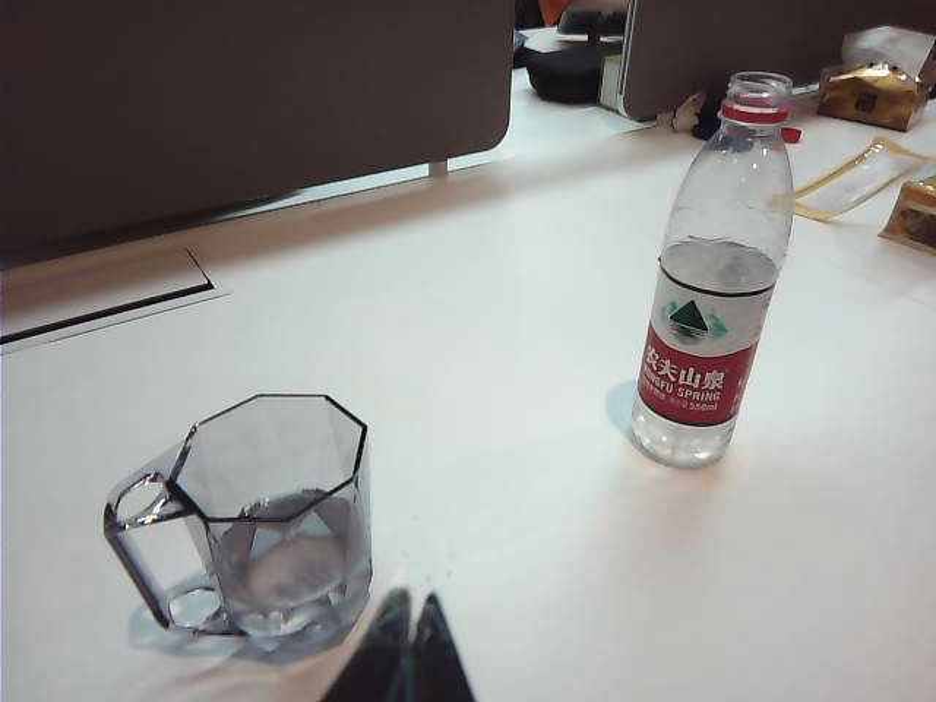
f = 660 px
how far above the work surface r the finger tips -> roughly 0.218 m
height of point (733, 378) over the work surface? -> roughly 0.073 m
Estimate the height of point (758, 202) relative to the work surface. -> roughly 0.176 m
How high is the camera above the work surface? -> roughly 0.304 m
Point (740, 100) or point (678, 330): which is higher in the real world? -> point (740, 100)
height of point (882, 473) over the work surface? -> roughly 0.000 m
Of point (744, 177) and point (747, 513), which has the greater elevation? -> point (744, 177)
